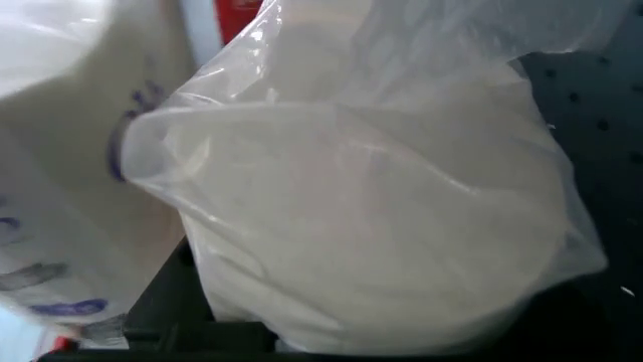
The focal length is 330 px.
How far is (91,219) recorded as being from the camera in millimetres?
111

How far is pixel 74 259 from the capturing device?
4.54 inches

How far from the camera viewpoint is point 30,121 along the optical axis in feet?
0.277

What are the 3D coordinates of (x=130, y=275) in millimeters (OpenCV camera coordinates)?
(-76, 38, 134)

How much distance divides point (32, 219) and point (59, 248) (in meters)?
0.016

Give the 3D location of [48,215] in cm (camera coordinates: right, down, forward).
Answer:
(-8.1, 1.0, 10.0)

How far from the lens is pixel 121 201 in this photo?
4.68 inches

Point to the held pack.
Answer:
(372,201)

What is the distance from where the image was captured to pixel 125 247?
0.127m

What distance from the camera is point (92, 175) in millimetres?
105

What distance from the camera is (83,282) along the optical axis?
0.124 metres

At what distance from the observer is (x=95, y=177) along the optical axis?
106 millimetres

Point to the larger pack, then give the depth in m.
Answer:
(50,172), 0.094 m

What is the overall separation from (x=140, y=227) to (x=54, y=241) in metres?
0.028

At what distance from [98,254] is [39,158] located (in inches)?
1.78
